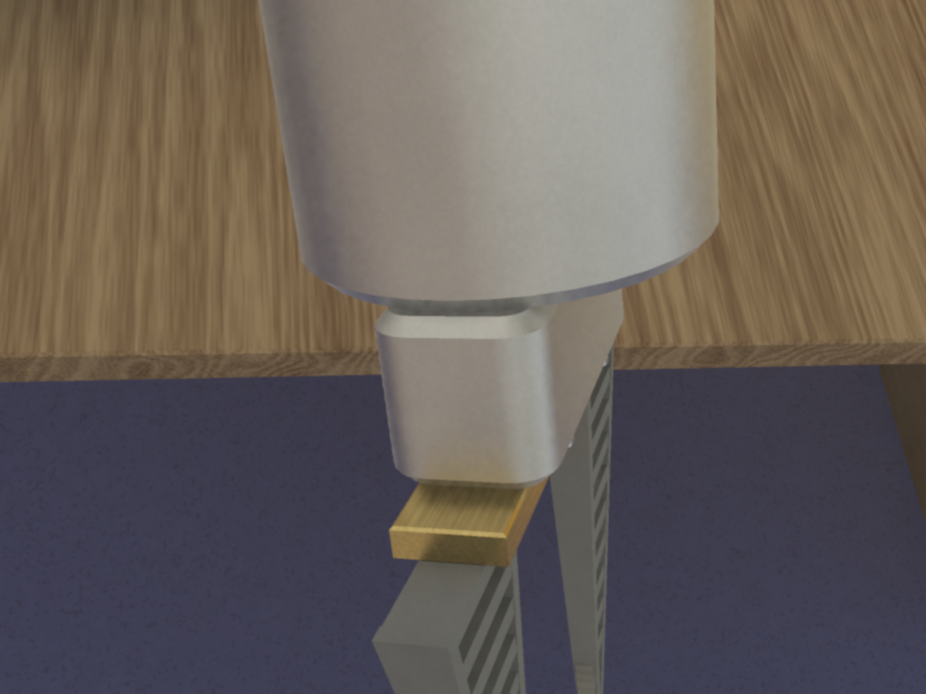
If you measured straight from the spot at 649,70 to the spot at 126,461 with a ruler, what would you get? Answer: About 121.1 cm
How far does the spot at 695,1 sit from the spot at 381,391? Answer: About 122.7 cm
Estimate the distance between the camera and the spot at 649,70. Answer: About 16.9 cm
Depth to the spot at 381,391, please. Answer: About 139.0 cm
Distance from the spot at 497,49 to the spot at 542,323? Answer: About 4.1 cm
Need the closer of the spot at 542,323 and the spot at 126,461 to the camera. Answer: The spot at 542,323
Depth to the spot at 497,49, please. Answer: About 16.0 cm
